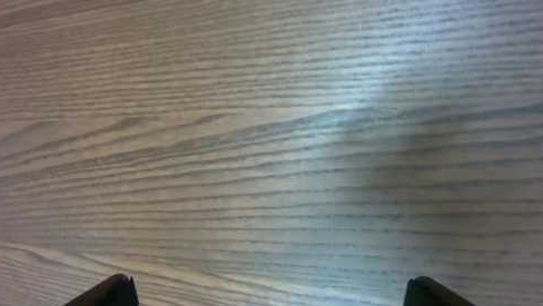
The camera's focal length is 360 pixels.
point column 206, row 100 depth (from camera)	25.2 cm
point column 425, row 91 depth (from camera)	20.3 cm
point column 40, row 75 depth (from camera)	30.3 cm
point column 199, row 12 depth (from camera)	24.4 cm
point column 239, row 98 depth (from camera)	24.3 cm
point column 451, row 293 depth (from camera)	7.9 cm
